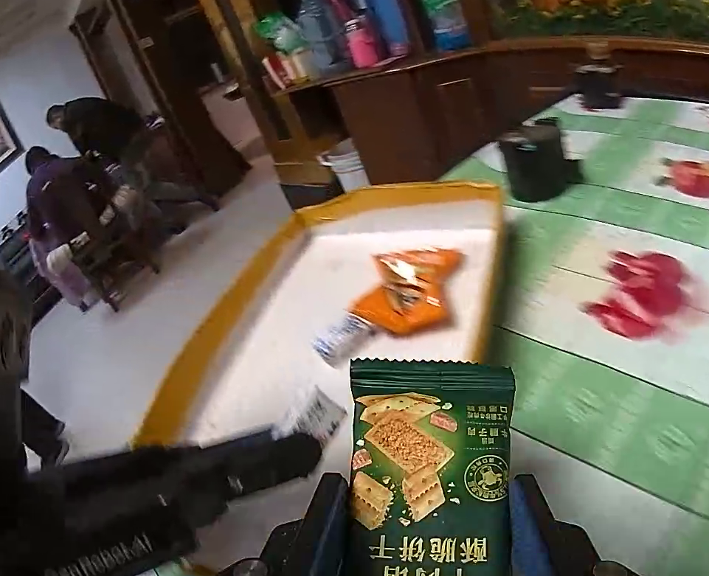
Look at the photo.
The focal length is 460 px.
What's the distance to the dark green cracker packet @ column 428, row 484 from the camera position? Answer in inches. 4in.
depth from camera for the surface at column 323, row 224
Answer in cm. About 41cm.
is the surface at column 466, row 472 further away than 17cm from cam No
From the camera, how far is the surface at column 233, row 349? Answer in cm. Approximately 33cm.
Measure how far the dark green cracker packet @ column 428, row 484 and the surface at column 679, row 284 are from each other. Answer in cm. Roughly 24cm in a straight line.
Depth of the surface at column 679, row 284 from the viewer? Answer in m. Looks like 0.24m.
